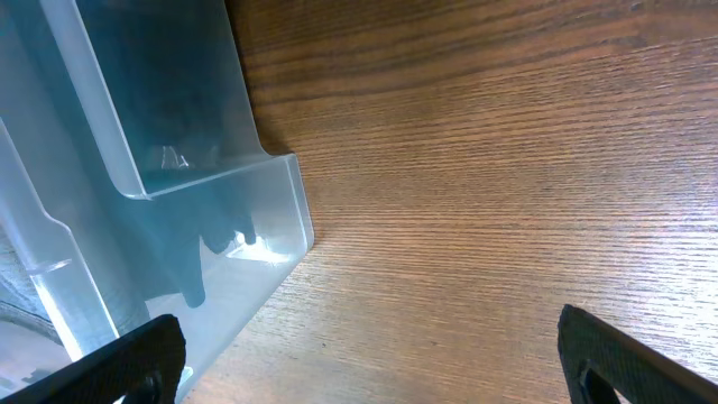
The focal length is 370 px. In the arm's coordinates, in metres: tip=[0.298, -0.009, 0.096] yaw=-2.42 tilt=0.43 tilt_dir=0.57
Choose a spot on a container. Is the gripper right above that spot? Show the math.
Container: at (213, 213)
Going straight down, the gripper lands at: (443, 200)
Gap right in the image ≈ -0.105 m
Gap up in the image ≈ -0.006 m
Image right, in the arm's axes = (cos(yaw), sin(yaw)) = (cos(-2.42), sin(-2.42)) = (-0.751, -0.661)
Image up, in the arm's axes = (-sin(yaw), cos(yaw)) = (0.661, -0.751)
Move = gap right · image right + gap up · image up = -0.105 · (-0.751, -0.661) + (-0.006) · (0.661, -0.751) = (0.075, 0.074) m
Goal = tip + move = (0.298, -0.009) + (0.075, 0.074) = (0.373, 0.065) m
Length of the move = √(0.075² + 0.074²) = 0.105 m
Lined up (within 0.02 m)? 0.105 ≥ 0.02, so no
